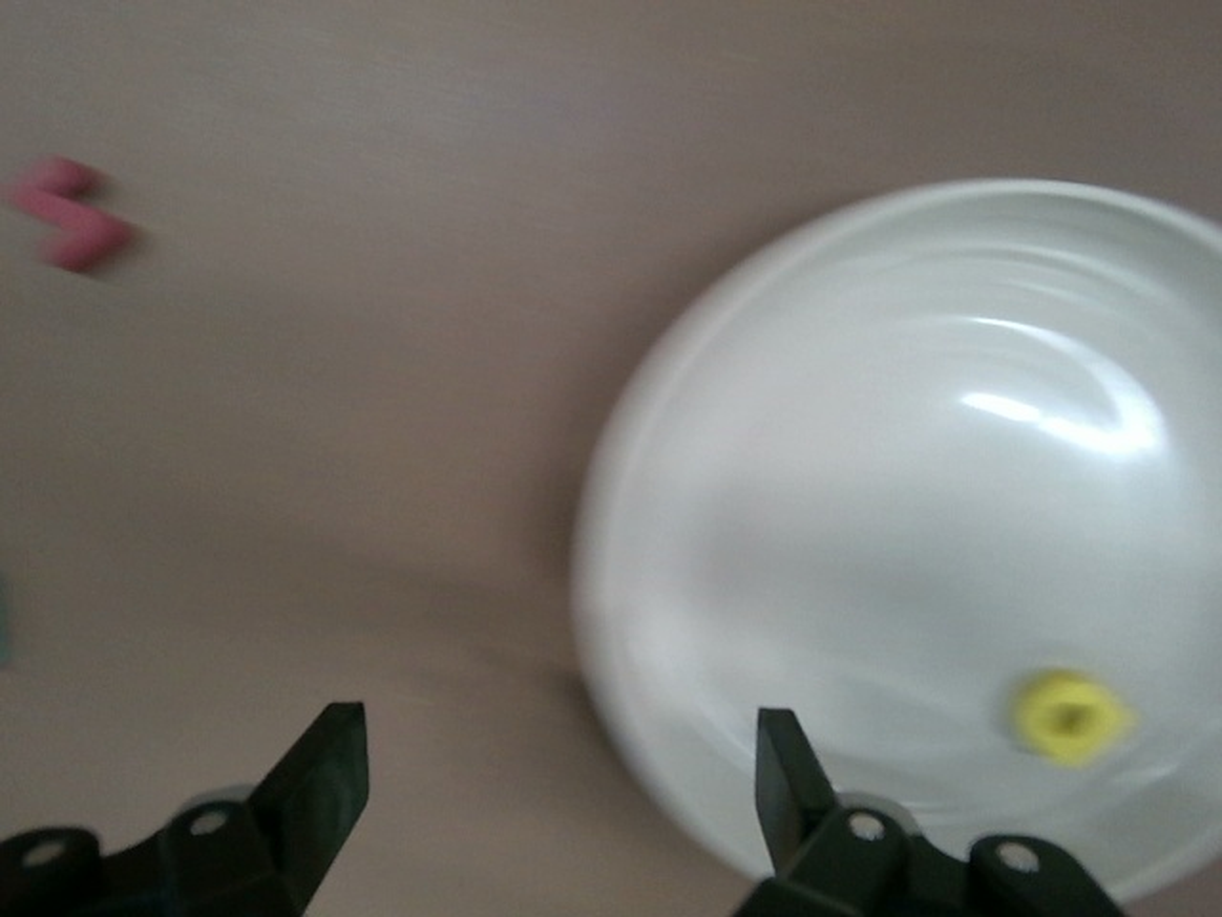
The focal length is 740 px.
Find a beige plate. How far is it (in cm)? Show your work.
Position in the image: (917, 499)
Endpoints: (897, 193), (897, 801)
Size in pixels = 801 − 193 = 608 px
True size ≈ 17.0 cm
Distance = focal length × true size ÷ size in pixels = 740 × 17.0 ÷ 608 = 20.7 cm
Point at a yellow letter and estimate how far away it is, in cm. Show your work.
Position in the image: (1070, 717)
Endpoints: (1030, 680), (1101, 751)
Size in pixels = √((1101 − 1030)² + (751 − 680)²) = 100 px
True size ≈ 2.8 cm
Distance = focal length × true size ÷ size in pixels = 740 × 2.8 ÷ 100 = 20.7 cm
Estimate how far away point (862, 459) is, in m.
0.202
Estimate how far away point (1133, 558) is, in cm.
20.2
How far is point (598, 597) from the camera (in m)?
0.198
